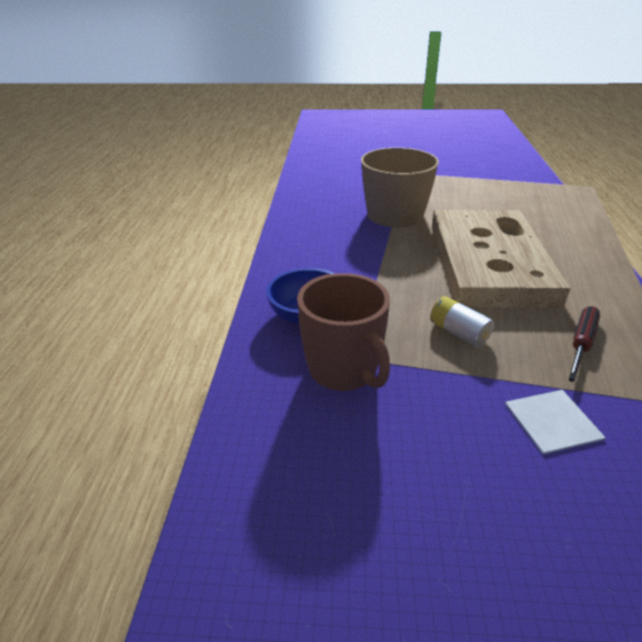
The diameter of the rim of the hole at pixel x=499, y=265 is 3 centimetres.
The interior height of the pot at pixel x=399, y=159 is 9 centimetres.
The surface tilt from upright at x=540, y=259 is 90 degrees.
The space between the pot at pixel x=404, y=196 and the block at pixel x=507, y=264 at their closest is 2 centimetres.
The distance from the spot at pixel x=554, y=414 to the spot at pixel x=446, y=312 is 15 centimetres.
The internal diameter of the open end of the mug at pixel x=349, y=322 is 8 centimetres.
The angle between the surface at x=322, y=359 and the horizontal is 84 degrees.
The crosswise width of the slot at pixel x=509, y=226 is 3 centimetres.
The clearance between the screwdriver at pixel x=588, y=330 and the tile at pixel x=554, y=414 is 1 centimetre.
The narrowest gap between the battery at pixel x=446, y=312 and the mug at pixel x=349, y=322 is 8 centimetres.
